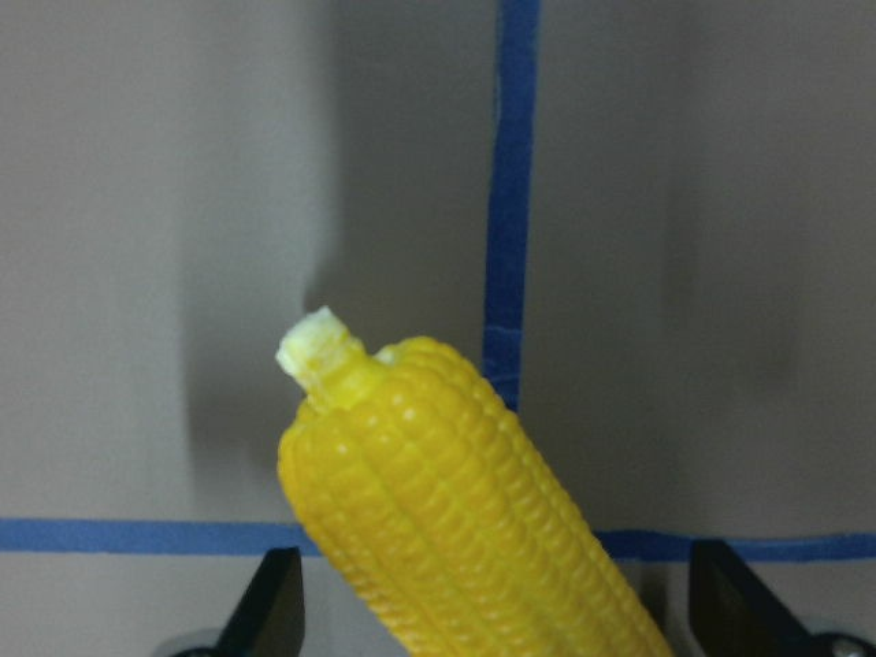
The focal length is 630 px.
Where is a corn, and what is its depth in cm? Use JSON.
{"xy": [415, 479], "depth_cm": 11.9}
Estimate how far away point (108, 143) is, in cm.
15.0
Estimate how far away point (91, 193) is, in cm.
15.2
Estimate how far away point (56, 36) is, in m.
0.145
